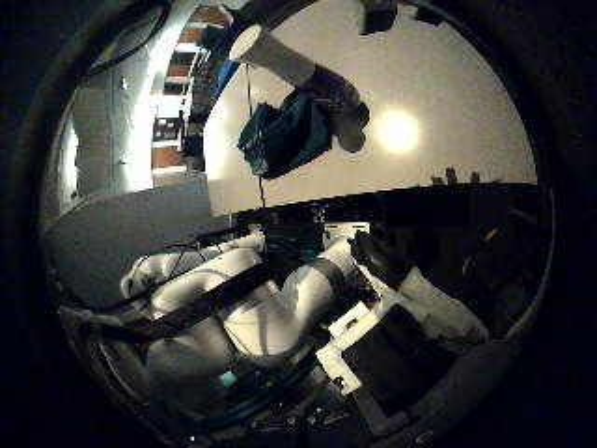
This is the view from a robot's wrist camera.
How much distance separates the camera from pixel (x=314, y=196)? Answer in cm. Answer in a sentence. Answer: In this image, the depth of pixel (x=314, y=196) is roughly 36.8 cm.
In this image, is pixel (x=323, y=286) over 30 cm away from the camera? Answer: No.
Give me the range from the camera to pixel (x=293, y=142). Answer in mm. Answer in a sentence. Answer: The z-distance from the camera to pixel (x=293, y=142) is 332 mm.
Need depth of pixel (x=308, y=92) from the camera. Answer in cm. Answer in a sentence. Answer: Pixel (x=308, y=92) is at a depth of 18.4 cm.
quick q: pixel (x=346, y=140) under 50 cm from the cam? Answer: Yes.
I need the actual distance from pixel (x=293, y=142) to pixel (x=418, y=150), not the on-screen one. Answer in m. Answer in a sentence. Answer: The distance from pixel (x=293, y=142) to pixel (x=418, y=150) is 0.281 m.
